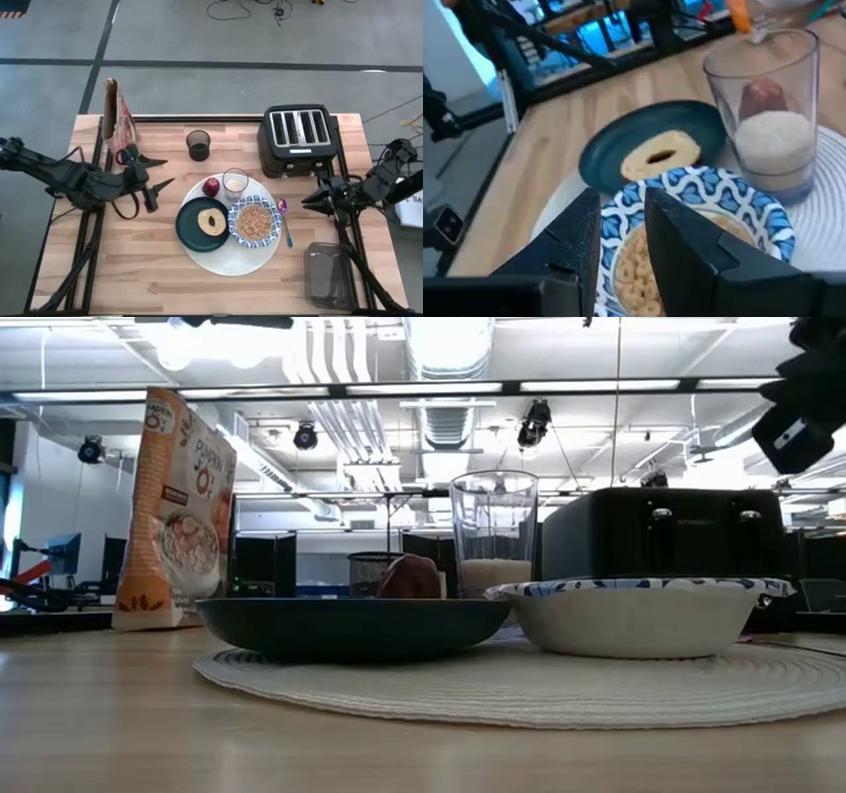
Q: The bowl @ (638, 278), left or right of the fingertips, and how much?
A: Right by 22 mm
Q: In the tool frame, what's the up-or-down component of the offset to the bowl @ (638, 278) from the tool axis?
A: Down by 156 mm
Q: From the fingertips, how far forward (along the gripper axis) is the bowl @ (638, 278)?
A: 148 mm
